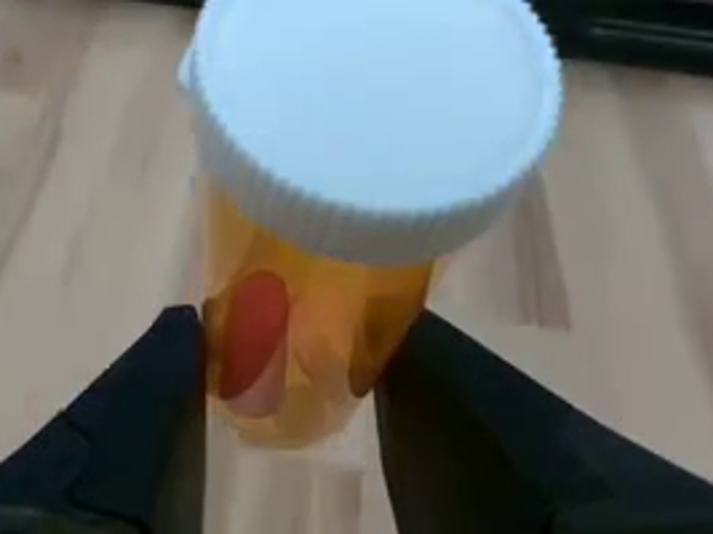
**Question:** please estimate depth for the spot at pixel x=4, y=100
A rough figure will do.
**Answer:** 0.42 meters

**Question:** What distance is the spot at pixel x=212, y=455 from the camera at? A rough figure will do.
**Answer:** 0.31 meters

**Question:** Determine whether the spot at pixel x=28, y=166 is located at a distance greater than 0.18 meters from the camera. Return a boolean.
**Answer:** true

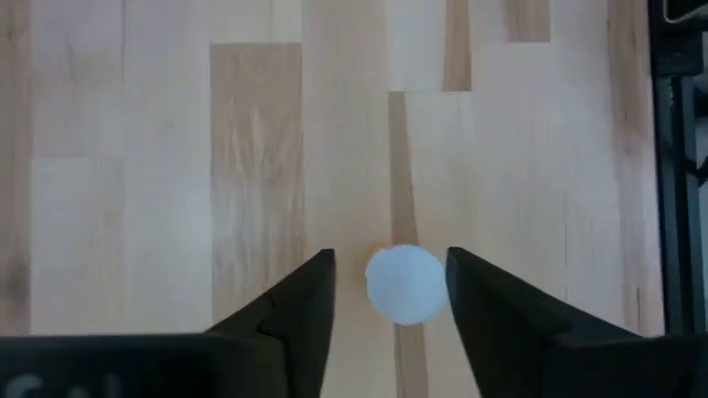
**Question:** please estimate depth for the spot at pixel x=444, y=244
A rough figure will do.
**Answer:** 0.18 meters

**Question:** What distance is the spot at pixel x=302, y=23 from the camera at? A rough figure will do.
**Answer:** 0.18 meters

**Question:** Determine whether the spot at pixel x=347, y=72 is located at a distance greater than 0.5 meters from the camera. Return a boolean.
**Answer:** false

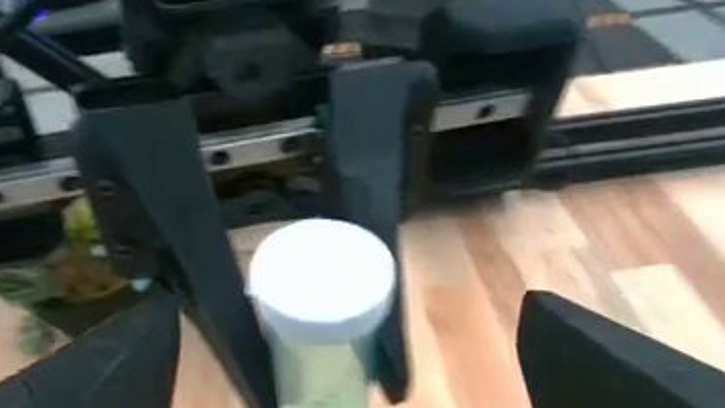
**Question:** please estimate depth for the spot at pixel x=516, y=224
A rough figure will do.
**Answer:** 0.52 meters

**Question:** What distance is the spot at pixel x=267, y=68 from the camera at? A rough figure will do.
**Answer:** 0.17 meters

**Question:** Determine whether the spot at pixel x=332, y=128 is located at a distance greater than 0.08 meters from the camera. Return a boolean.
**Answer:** true

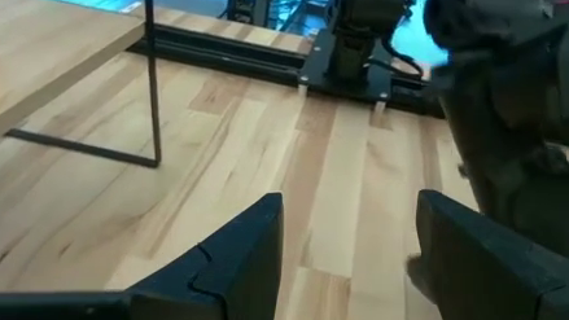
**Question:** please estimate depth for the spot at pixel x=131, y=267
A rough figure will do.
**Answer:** 0.33 meters

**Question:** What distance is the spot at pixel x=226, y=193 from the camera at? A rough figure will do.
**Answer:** 0.40 meters

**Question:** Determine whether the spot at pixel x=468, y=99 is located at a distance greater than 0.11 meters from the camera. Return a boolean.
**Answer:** true

